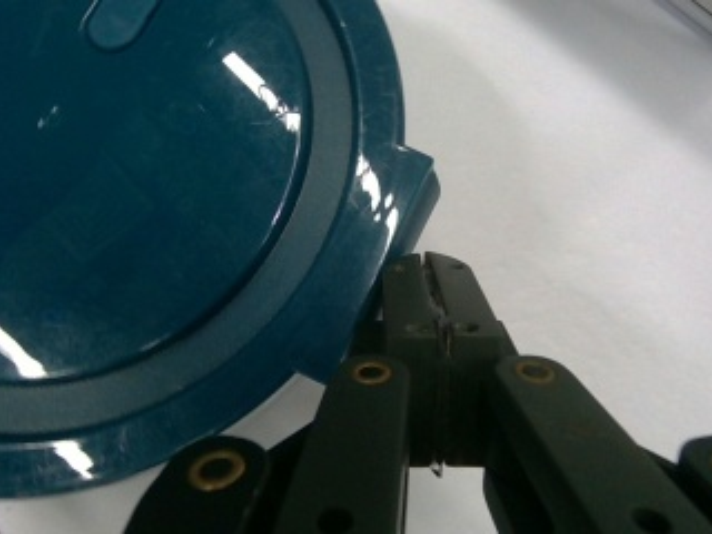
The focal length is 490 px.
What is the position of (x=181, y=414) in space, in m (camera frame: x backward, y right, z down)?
(-0.098, -0.035, 0.030)

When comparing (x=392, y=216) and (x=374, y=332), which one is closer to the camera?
(x=374, y=332)

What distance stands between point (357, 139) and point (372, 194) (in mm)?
15

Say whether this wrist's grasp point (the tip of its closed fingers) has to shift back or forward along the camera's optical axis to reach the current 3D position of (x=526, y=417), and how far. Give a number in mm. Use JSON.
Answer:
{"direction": "back", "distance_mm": 51}

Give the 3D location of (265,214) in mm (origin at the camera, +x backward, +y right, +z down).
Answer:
(-118, -22, -13)

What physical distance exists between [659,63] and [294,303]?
16.7 centimetres

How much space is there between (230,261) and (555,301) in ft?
0.350

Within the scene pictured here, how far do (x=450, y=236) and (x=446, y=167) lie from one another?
26 mm

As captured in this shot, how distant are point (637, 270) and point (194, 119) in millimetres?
147

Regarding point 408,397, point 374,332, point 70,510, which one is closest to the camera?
point 408,397

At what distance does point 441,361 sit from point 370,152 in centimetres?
5.8

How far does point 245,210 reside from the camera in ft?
0.396

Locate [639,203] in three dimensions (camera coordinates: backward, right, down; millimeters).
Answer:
(-164, 100, -22)

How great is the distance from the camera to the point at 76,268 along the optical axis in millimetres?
124

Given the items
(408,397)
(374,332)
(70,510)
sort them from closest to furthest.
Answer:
(408,397) < (374,332) < (70,510)

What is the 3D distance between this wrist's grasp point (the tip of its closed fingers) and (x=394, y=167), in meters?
0.031

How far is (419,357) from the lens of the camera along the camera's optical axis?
7.8 cm

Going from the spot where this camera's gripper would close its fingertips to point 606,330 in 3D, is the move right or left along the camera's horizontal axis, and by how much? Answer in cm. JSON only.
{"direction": "right", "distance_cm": 6.8}

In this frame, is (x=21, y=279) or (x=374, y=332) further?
(x=21, y=279)

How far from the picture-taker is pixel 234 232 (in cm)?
11.9

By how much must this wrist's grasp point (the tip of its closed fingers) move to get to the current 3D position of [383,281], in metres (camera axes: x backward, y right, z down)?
(0.009, -0.009, -0.003)

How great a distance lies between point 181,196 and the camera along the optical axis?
0.126 metres

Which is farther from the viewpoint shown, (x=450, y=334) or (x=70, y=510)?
(x=70, y=510)

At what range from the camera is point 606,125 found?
17.1 cm

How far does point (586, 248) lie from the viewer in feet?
0.532

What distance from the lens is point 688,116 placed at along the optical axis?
0.556ft

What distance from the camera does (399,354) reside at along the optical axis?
7.9cm
